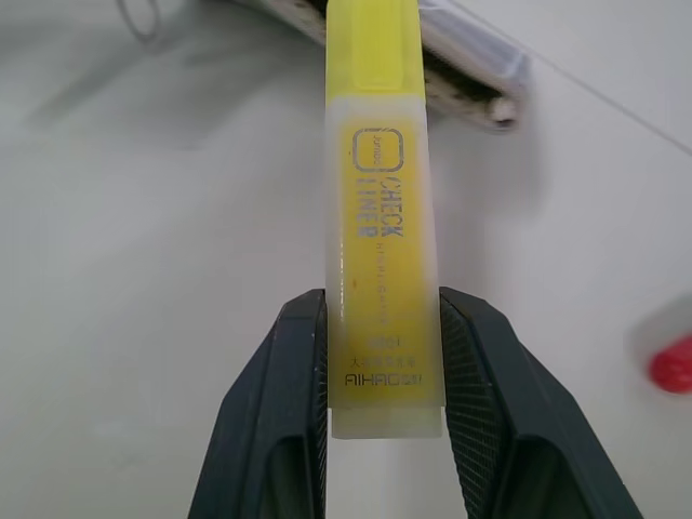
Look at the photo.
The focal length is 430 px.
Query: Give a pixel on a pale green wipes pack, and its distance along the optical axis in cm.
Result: I don't see any pale green wipes pack in this image.
Query: Point to a highlighter.
Result: (378,205)
